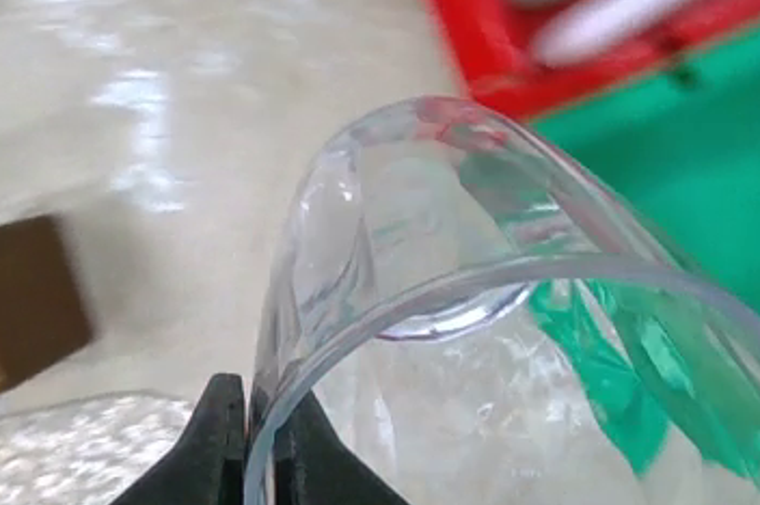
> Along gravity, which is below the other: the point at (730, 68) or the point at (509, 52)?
point at (509, 52)
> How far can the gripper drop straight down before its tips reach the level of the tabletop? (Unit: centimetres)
20.0
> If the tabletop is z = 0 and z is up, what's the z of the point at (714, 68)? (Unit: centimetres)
8.1
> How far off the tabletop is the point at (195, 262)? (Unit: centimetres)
0.0
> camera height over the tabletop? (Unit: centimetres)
33.7
